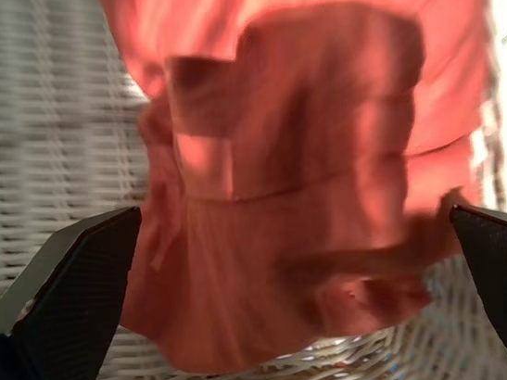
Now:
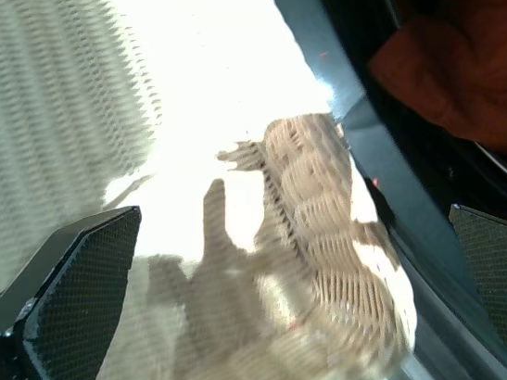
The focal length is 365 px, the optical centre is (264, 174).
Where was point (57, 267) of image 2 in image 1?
on the gripper
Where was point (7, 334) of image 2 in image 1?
on the gripper
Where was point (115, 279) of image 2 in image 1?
on the gripper
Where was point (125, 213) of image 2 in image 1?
on the gripper
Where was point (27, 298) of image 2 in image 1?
on the gripper
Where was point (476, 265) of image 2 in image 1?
on the gripper
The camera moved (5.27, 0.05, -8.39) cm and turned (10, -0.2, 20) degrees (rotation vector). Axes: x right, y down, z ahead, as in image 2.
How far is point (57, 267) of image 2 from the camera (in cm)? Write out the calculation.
Match in image 1: it moves with the camera, so can't triangulate
Estimated depth ≈ 6.7 cm
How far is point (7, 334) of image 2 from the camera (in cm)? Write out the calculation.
Match in image 1: it moves with the camera, so can't triangulate
Estimated depth ≈ 5.3 cm
